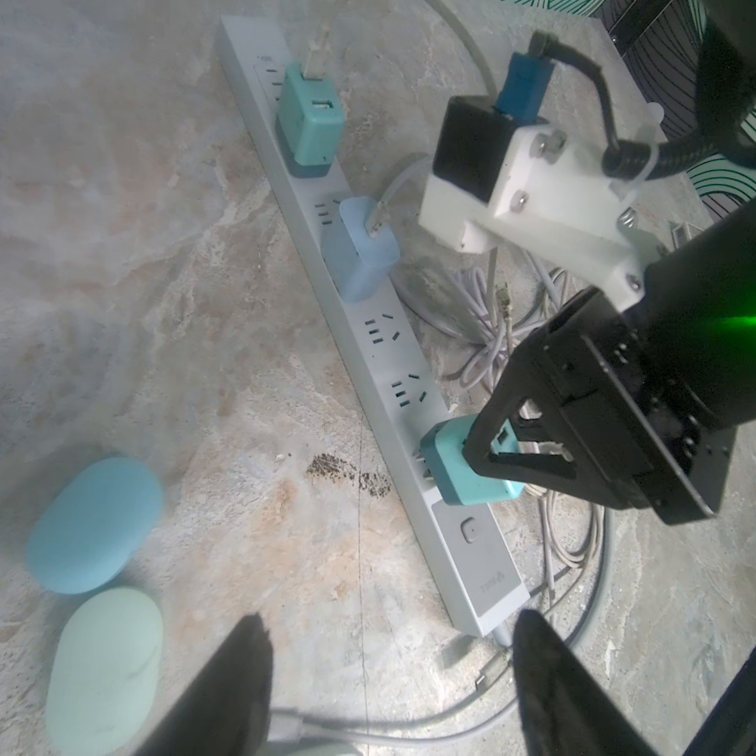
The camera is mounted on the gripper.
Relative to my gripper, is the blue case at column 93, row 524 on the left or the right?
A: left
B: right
A

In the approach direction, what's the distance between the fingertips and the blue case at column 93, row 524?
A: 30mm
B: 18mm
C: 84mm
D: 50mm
C

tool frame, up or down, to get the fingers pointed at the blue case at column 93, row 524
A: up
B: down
B

